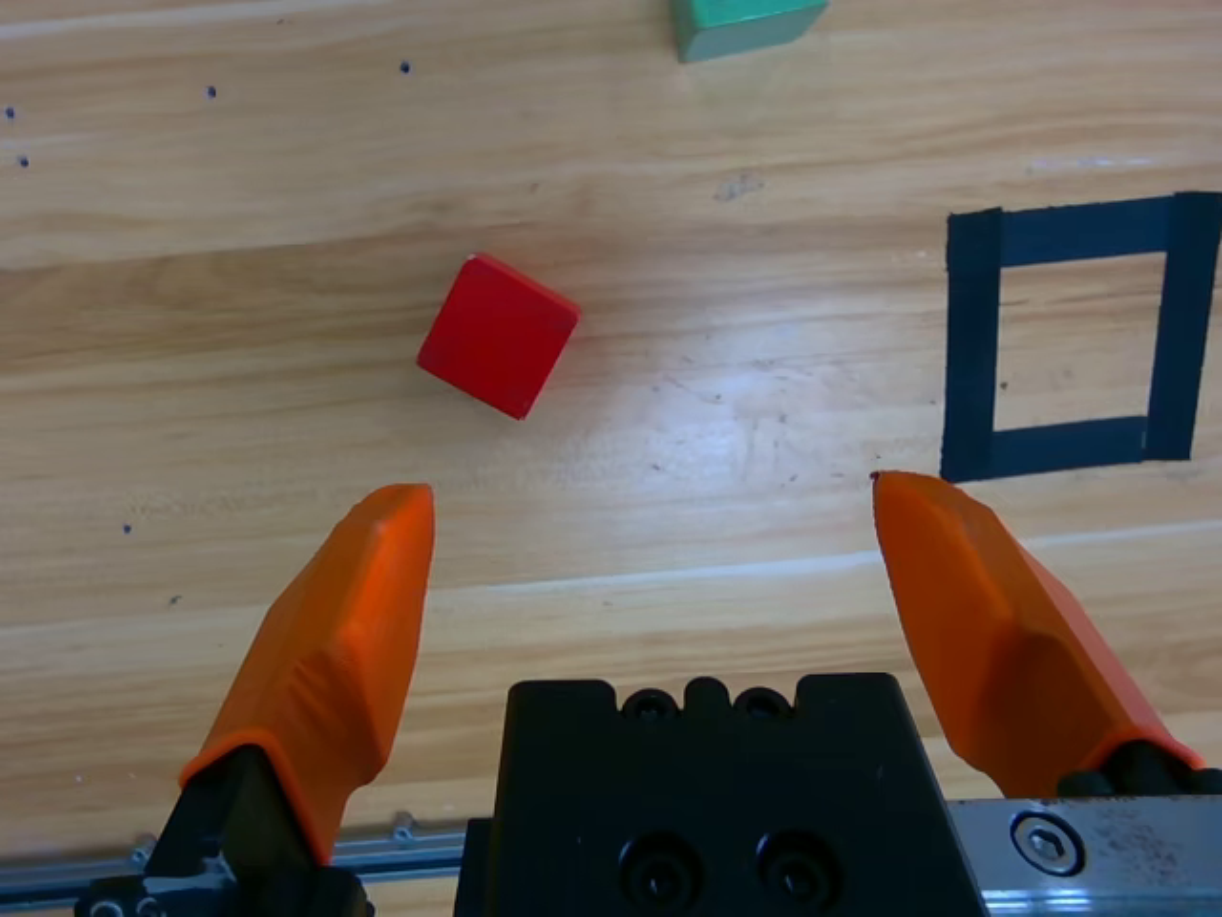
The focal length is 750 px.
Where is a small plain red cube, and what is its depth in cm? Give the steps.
Pixel: (503, 329)
Opposite edges: (467, 393), (528, 278)
Apparent size = √((528 - 467)² + (393 - 278)²) = 130 px
True size ≈ 4.2 cm
Distance = focal length × true size / apparent size = 750 × 4.2 / 130 = 24.2 cm
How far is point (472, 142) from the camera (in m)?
0.26
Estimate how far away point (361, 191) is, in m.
0.27
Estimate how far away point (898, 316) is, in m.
0.28
